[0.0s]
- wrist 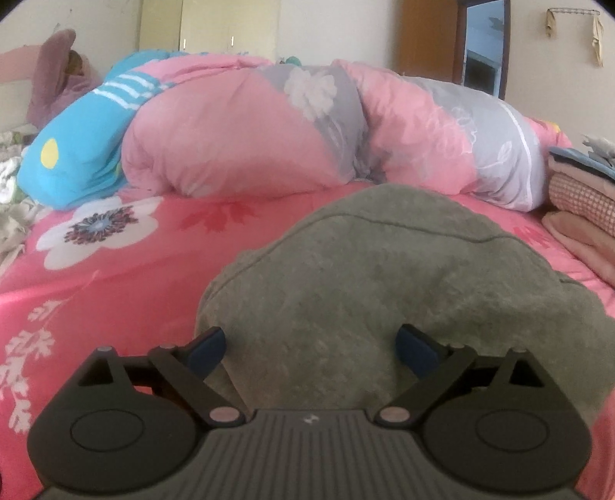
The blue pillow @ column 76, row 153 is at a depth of 36.6 centimetres.
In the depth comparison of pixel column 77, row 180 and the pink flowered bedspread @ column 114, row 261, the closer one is the pink flowered bedspread @ column 114, row 261.
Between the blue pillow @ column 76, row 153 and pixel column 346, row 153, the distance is 50.5 centimetres.
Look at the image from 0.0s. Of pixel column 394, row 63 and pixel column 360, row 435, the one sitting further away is pixel column 394, row 63.
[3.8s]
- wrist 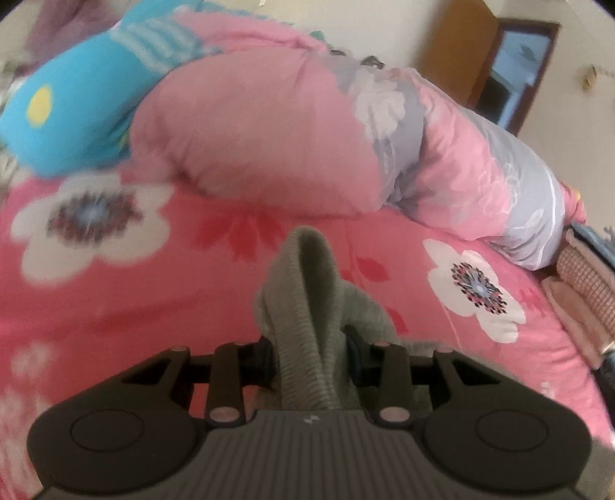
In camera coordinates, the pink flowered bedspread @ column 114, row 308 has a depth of 21.5 centimetres.
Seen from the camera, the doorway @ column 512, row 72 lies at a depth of 175.2 centimetres.
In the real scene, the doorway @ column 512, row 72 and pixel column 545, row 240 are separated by 241.8 centimetres, point to point.
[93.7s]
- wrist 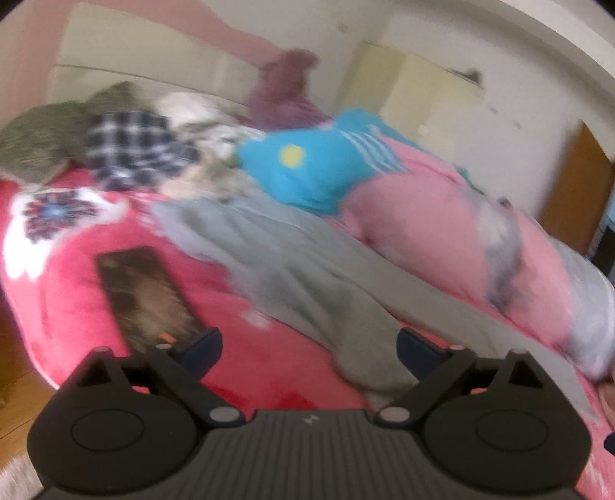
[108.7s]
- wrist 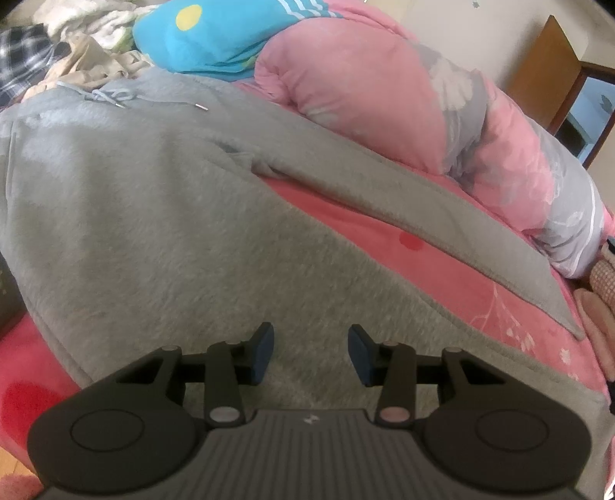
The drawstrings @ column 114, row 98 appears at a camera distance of 27.5 centimetres.
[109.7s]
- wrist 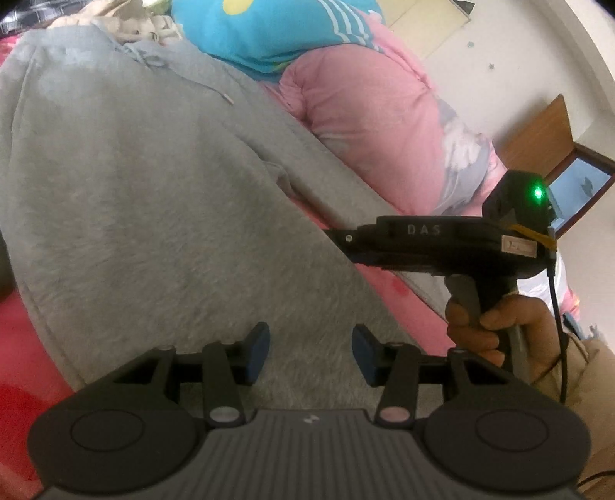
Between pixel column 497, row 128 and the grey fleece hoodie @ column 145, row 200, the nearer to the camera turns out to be the grey fleece hoodie @ column 145, row 200.
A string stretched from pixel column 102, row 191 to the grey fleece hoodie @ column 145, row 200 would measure 2.7 centimetres.
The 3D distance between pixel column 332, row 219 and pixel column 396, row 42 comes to 41.1 centimetres.
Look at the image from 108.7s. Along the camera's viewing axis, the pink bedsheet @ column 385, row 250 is 27.4 centimetres out.
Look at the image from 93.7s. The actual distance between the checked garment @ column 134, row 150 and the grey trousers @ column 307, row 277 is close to 47.2 centimetres.
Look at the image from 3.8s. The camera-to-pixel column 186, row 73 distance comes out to 28.3 centimetres.
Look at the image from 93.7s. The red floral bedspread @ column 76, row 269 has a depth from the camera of 22.4 centimetres.
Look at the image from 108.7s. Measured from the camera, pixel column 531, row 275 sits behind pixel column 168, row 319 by 27.7 centimetres.
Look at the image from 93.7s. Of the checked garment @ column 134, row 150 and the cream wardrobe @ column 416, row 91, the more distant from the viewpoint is the cream wardrobe.
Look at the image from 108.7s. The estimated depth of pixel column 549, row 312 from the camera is 34.9 centimetres.
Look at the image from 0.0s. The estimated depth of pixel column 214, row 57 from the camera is 46.3 centimetres.
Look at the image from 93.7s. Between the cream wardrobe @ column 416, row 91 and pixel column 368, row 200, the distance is 193.6 centimetres.
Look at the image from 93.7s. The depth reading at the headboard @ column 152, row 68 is 67.8 centimetres.
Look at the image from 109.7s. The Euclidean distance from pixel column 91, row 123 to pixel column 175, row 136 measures 7.2 centimetres.
